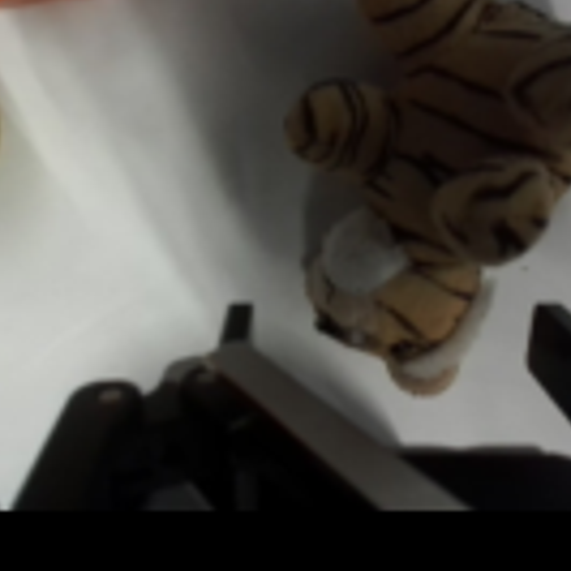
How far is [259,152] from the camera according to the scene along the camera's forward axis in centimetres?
20.2

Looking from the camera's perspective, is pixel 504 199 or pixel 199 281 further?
pixel 199 281

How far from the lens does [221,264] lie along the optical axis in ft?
0.725

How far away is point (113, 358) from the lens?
0.243 m

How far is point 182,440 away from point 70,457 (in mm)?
23

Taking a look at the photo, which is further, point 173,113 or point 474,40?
point 173,113

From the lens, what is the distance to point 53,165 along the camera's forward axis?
20.9cm

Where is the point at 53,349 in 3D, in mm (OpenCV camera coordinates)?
(-107, 29, 243)

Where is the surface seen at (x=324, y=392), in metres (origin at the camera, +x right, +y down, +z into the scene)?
(0.018, 0.049, 0.242)

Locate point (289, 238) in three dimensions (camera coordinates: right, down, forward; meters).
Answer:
(0.002, -0.020, 0.214)

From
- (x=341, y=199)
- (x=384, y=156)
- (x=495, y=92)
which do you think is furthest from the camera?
(x=341, y=199)

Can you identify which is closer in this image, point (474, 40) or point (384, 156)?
point (474, 40)

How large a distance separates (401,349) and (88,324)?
0.461 feet

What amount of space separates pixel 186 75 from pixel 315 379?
0.463ft

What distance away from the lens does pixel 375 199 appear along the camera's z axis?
17.1cm

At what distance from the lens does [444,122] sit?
15.0 centimetres

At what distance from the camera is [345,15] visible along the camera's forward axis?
180 millimetres

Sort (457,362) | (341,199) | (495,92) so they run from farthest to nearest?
1. (341,199)
2. (457,362)
3. (495,92)

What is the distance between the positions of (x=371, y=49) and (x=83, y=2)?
107mm

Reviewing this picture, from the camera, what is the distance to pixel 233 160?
20.4cm

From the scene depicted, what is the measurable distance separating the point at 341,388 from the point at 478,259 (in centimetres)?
12.8

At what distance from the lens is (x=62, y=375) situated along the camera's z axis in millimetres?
248

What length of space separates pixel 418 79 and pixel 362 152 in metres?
0.028
